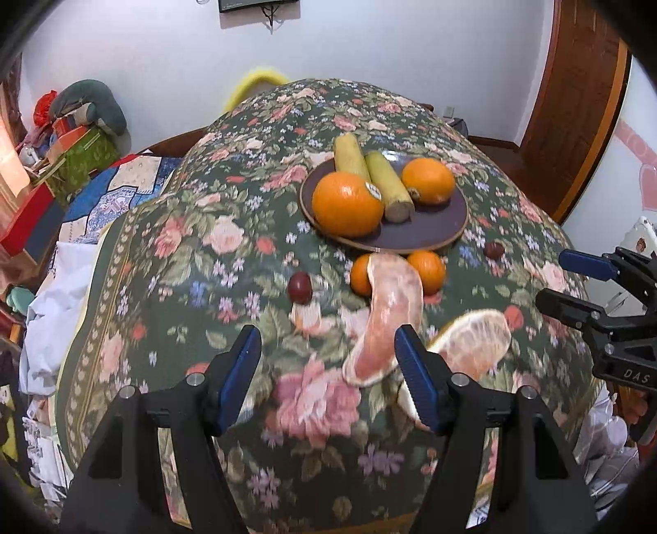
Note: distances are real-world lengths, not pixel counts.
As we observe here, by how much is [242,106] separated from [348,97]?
30.4 centimetres

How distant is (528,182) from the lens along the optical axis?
142.0 cm

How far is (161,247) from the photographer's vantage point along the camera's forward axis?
0.753 feet

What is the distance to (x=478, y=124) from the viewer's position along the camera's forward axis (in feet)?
4.989

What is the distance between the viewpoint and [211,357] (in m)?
0.157

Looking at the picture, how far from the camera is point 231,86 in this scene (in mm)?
1058

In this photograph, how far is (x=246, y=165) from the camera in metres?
0.366

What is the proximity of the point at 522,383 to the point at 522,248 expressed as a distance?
0.182 meters

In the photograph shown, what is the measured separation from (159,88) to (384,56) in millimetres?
1296

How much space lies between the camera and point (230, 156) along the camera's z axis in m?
0.405

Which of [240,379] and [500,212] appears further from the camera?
[500,212]

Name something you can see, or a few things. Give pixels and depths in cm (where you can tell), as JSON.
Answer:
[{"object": "wooden door", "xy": [575, 103]}, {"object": "dark plate", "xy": [430, 234], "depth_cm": 24.1}]

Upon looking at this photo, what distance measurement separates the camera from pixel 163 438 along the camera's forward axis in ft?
0.384

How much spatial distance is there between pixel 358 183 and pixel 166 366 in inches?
8.43

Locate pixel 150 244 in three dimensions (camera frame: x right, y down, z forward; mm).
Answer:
(-207, -24, 239)

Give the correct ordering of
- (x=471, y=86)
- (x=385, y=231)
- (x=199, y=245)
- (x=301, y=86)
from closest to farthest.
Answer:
(x=199, y=245) < (x=385, y=231) < (x=301, y=86) < (x=471, y=86)

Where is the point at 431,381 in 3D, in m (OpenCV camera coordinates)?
(0.034, 0.039, 0.073)
